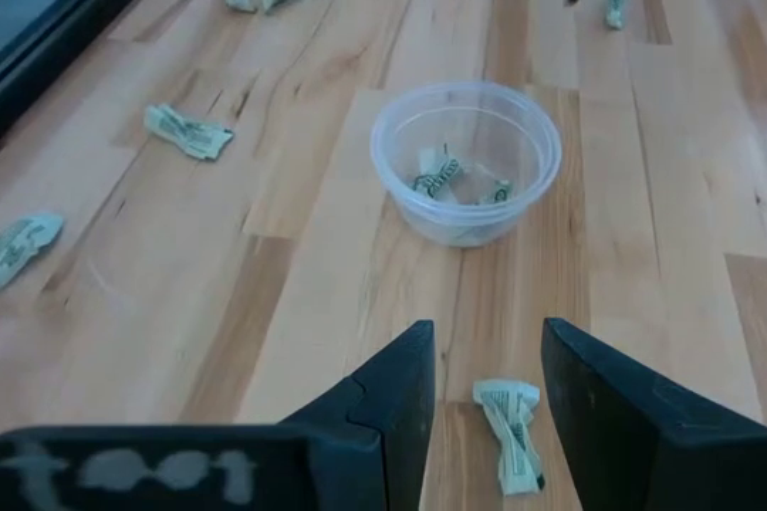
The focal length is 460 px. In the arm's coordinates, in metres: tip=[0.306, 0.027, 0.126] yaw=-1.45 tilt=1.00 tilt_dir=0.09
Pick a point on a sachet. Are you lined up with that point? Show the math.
Sachet: at (510, 433)
Spot straight below the gripper: (459, 470)
Offset right in the picture ≈ 0.024 m
Offset up in the picture ≈ 0.015 m
Picture right, in the arm's axes = (cos(yaw), sin(yaw)) = (cos(-1.45), sin(-1.45)) = (0.121, -0.993)
Picture up, in the arm's axes = (-sin(yaw), cos(yaw)) = (0.993, 0.121)
Move = offset right * picture right + offset up * picture up = 0.024 * (0.121, -0.993) + 0.015 * (0.993, 0.121) = (0.018, -0.022) m
Goal = tip + move = (0.306, 0.027) + (0.018, -0.022) = (0.324, 0.005) m
Distance to move = sqrt(0.018^2 + (-0.022)^2) = 0.028 m
Lined up (within 0.02 m)? 0.028 >= 0.02, so no
